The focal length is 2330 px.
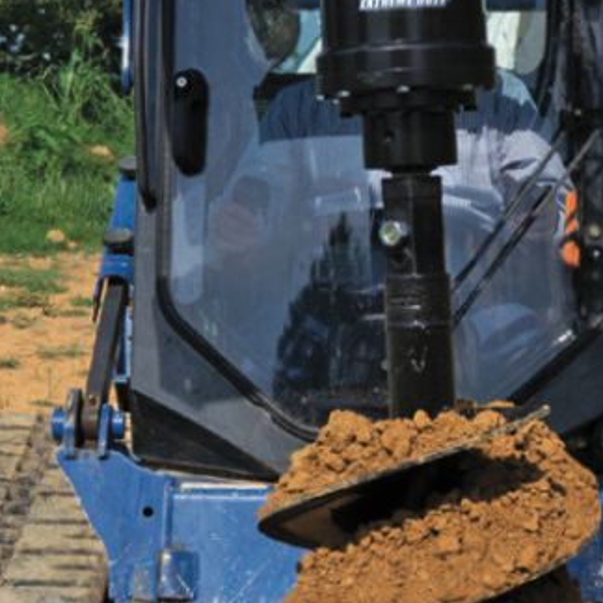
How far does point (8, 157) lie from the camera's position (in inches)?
853

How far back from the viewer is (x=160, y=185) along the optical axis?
5892mm

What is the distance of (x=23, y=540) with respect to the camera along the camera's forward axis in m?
6.41

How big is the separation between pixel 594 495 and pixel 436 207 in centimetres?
64

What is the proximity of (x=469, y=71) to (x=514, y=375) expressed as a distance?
159 centimetres

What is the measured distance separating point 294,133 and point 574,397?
95 centimetres

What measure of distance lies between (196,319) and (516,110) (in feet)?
3.10

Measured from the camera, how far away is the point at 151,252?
588cm

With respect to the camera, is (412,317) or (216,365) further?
(216,365)

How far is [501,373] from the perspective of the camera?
5.65m

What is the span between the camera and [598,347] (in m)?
5.71

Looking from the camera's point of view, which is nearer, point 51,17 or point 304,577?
point 304,577

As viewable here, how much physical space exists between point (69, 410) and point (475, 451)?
1.75 m

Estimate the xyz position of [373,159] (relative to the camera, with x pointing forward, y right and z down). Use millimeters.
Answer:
(4283, 132, -260)

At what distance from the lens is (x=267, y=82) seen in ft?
19.1

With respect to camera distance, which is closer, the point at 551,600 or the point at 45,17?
the point at 551,600

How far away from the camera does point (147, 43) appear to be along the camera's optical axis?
5.91 meters

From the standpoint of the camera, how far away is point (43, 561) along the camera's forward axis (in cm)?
625

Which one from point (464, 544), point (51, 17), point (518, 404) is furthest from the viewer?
point (51, 17)

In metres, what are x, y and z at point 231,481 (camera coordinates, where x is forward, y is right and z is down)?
(5.74, -0.17, 0.44)

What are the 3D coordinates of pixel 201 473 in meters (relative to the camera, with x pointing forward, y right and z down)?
(5.80, -0.25, 0.43)

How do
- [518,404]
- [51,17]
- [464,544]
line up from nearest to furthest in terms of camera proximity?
[464,544] → [518,404] → [51,17]

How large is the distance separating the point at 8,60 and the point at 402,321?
24006mm
